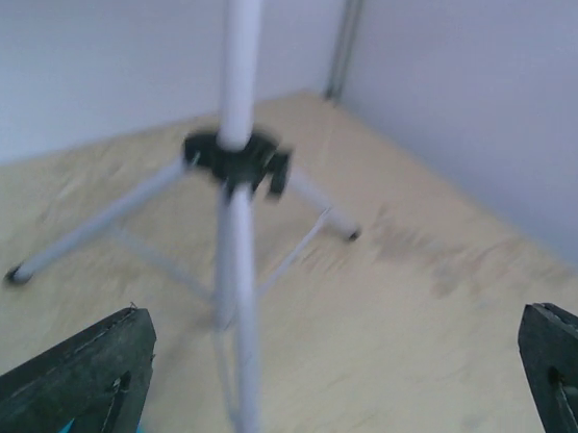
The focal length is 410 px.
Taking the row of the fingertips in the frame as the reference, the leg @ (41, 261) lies above it.
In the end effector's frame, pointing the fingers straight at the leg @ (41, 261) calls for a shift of 0.30 m left and 0.18 m down.
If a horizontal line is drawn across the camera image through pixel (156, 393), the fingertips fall above it.
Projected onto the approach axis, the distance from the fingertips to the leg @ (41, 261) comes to 0.27 m.
